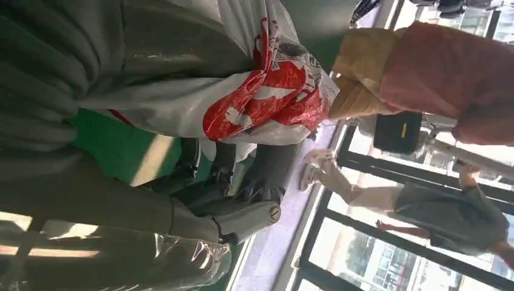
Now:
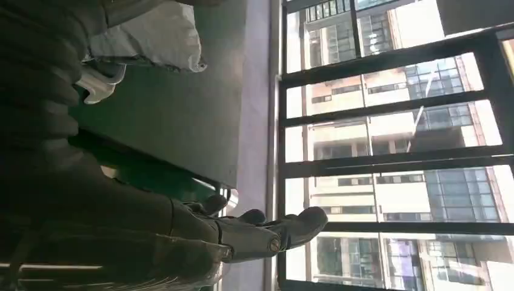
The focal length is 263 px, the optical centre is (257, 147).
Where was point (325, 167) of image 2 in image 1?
[387, 164]
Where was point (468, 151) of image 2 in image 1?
out of view
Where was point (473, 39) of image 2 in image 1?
out of view
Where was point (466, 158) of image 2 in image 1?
out of view
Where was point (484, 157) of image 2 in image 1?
out of view
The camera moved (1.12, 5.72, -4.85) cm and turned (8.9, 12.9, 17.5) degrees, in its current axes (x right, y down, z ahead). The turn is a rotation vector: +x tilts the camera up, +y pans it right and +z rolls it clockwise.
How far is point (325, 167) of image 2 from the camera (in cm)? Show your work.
Same point in image 1: (387, 164)
Lens distortion: small
With the camera's turn undone = (387, 164) rotated by (-8.9, -12.9, -17.5) degrees = (326, 173)
Parallax in y = 173 - 167 = 6 px, too small to triangulate
Depth: about 246.6 cm
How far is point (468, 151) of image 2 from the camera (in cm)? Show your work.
Same point in image 1: out of view, so can't triangulate
Depth: about 206.3 cm
